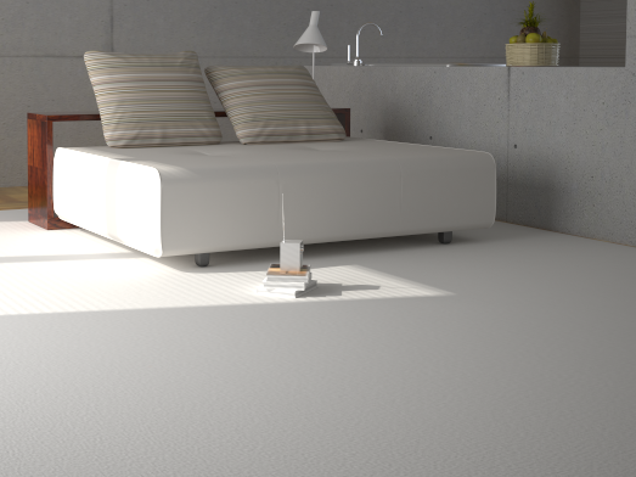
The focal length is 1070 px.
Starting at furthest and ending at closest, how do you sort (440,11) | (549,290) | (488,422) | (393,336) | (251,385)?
1. (440,11)
2. (549,290)
3. (393,336)
4. (251,385)
5. (488,422)

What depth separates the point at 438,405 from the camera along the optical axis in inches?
134

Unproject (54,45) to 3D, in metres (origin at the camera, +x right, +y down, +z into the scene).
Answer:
(-2.22, -1.62, 8.82)

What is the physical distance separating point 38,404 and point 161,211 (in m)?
2.05

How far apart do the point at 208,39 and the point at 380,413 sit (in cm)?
680

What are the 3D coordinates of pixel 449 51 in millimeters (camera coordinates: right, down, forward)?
(1339, -1913, 11077)

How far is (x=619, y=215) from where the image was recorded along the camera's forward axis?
6424mm

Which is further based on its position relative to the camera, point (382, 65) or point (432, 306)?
point (382, 65)

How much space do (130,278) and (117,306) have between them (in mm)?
602

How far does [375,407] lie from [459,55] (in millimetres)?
8256

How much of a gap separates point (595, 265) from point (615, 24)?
6539 mm

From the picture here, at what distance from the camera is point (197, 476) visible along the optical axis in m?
2.76

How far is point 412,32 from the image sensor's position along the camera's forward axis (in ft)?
35.4

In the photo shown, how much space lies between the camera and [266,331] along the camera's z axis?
4.23 meters

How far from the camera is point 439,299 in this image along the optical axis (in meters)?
4.86

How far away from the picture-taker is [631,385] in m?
3.67

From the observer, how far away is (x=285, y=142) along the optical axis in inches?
272

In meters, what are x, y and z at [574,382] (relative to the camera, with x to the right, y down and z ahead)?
(0.83, 0.46, 3.68)

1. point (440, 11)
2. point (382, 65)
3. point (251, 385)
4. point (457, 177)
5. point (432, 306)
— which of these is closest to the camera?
point (251, 385)

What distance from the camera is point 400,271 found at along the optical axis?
17.9ft

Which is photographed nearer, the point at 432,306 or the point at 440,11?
the point at 432,306

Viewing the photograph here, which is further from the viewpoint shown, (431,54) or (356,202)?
(431,54)

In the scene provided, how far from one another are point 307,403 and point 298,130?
3762 millimetres
